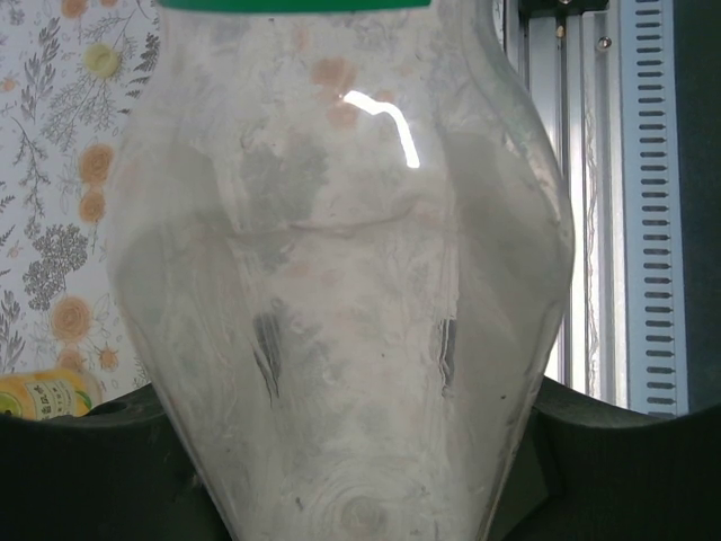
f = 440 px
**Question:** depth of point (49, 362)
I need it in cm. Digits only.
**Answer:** 39.9

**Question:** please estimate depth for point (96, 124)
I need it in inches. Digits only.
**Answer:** 16.7

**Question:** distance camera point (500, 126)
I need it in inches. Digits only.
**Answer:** 14.2

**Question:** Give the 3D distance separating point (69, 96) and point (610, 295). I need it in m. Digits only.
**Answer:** 0.524

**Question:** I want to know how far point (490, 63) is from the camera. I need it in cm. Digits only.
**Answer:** 37.4

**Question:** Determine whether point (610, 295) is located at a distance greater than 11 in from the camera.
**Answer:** Yes.

